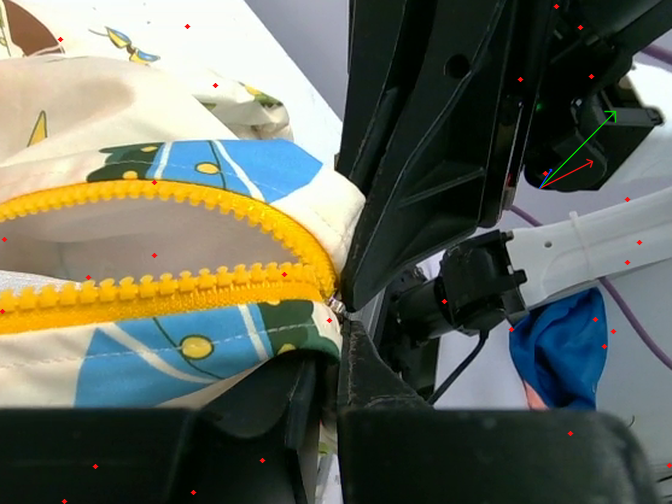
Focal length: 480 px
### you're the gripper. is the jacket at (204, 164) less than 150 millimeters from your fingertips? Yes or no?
yes

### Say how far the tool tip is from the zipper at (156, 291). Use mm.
That's about 59 millimeters.

